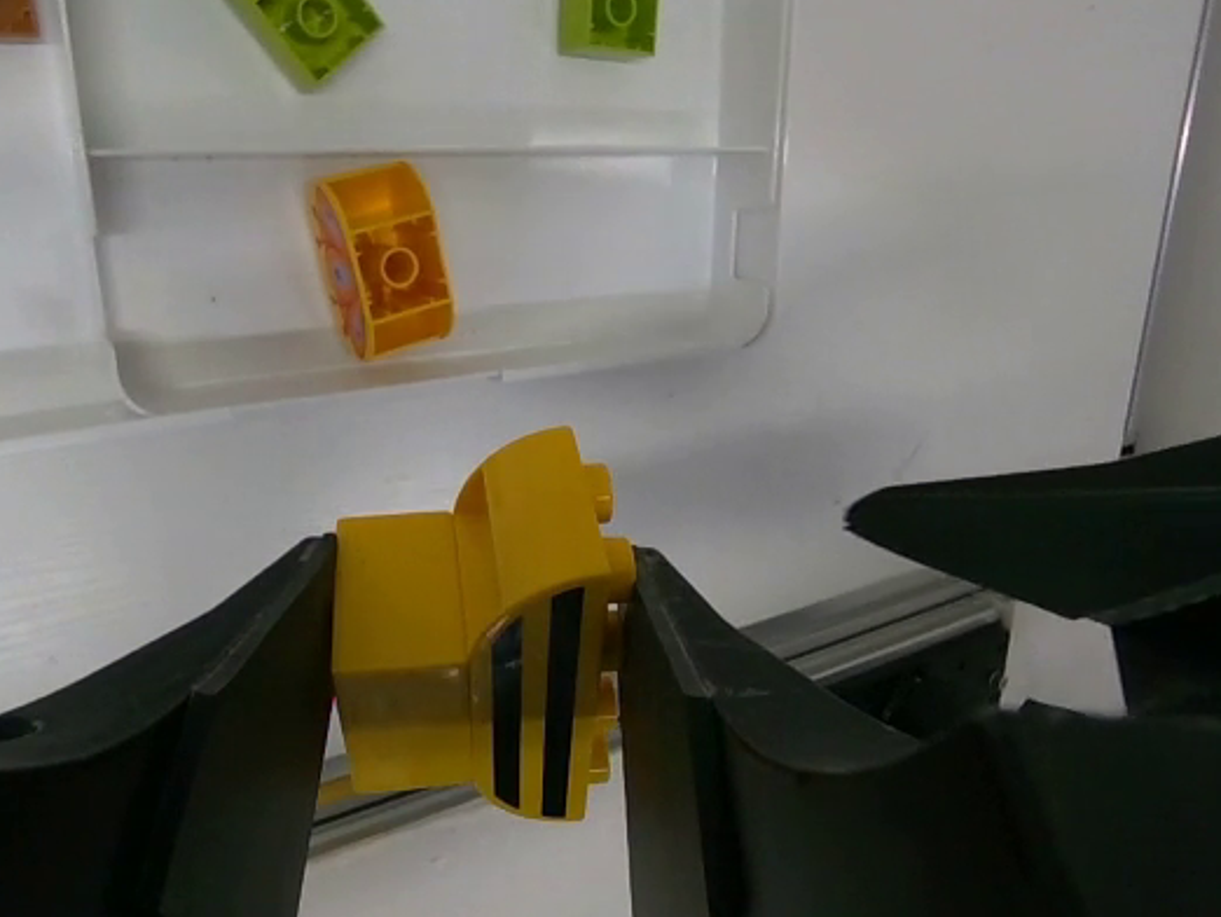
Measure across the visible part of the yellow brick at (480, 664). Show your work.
Physical size ≈ 5.3 cm
Edge pixels: (475, 790), (490, 456)
Size in the image = √((490 - 475)² + (790 - 456)²) = 334 px
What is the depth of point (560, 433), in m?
0.14
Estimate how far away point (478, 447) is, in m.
0.39
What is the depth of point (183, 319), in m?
0.32
